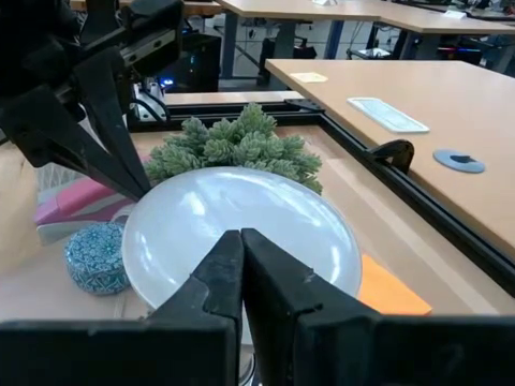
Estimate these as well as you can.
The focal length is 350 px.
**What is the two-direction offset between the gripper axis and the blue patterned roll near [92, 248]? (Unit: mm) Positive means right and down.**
-107, 93

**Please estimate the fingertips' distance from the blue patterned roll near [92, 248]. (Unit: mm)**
213

